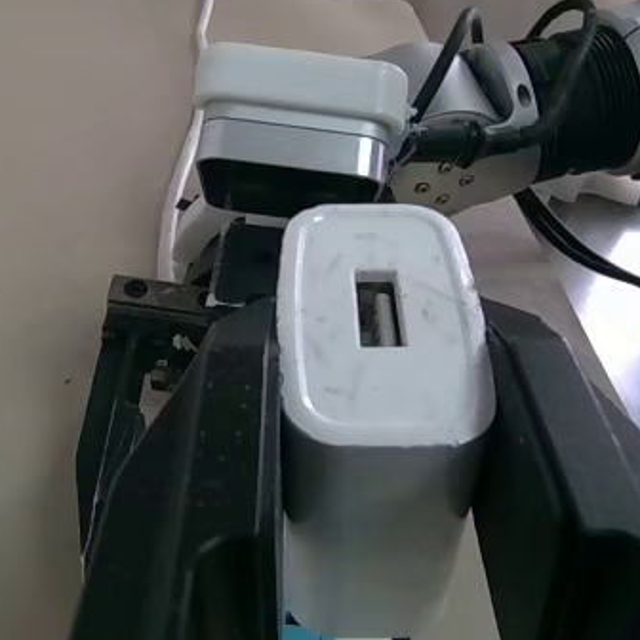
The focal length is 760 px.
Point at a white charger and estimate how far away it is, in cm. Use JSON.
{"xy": [378, 359], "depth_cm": 8.0}
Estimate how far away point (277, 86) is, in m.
0.161
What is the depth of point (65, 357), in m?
0.260
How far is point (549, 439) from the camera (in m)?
0.066
